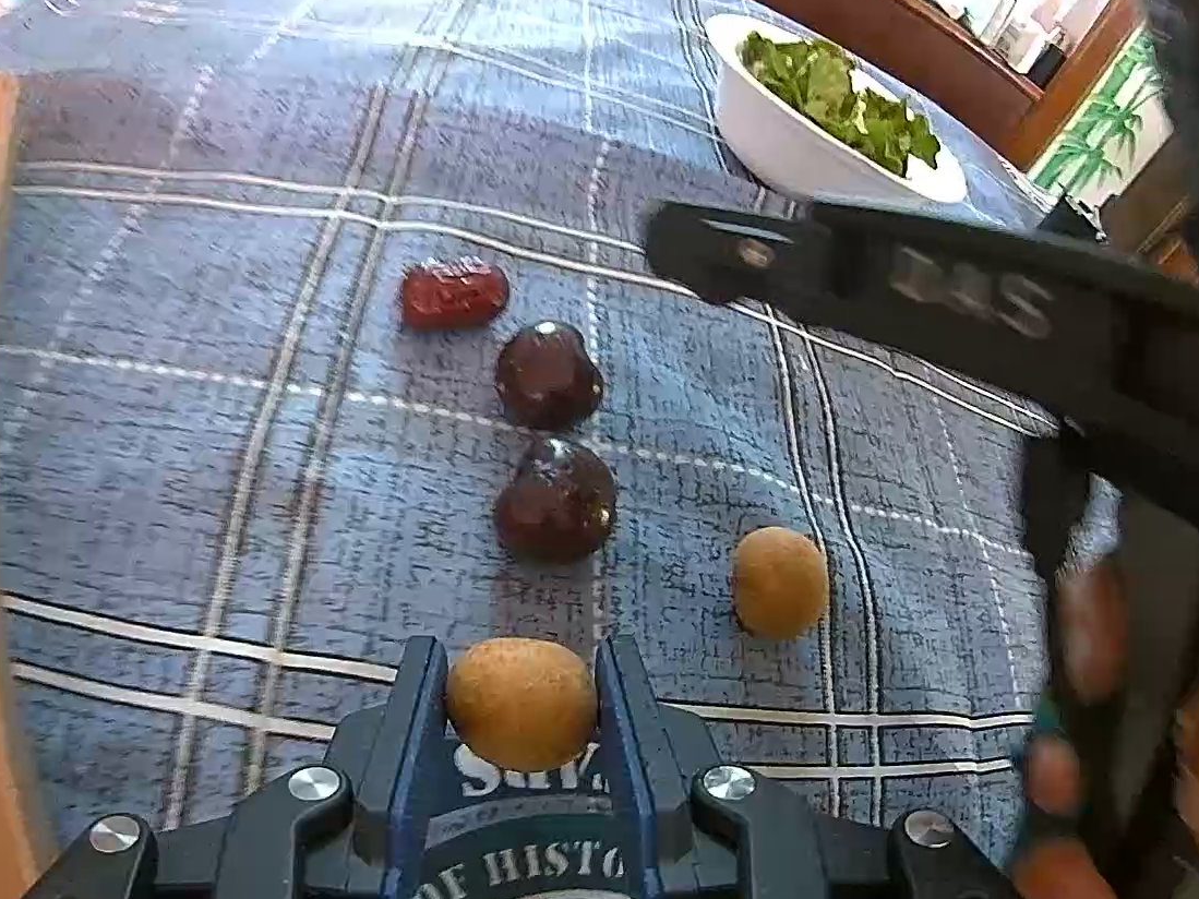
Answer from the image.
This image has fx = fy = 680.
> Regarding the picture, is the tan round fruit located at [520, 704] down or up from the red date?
down
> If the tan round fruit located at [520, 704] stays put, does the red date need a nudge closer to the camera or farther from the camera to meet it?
closer
